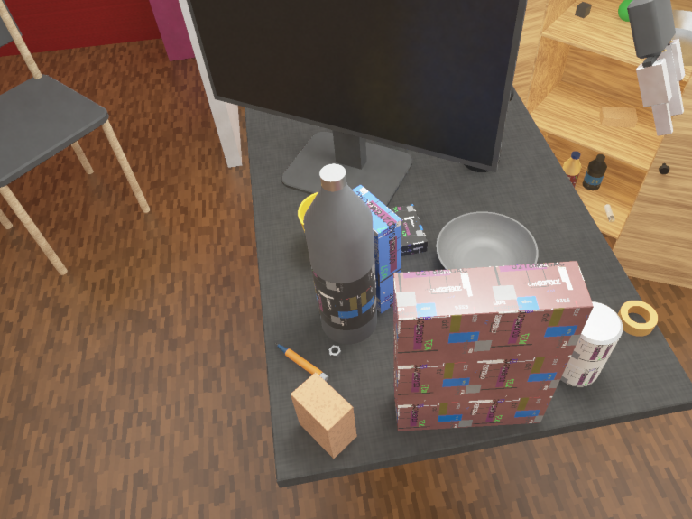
The straight-line distance between the marker near column 302, row 362 and the box near column 484, row 342 is three hundred twenty-six millimetres.
The distance from the monitor near column 367, row 70 to point column 32, row 182 is two thousand seventeen millimetres.
The distance between the lens and the box near column 484, row 342 is six hundred twenty-one millimetres.
For point column 361, row 305 versus point column 106, row 246, closer to the camera is point column 361, row 305.
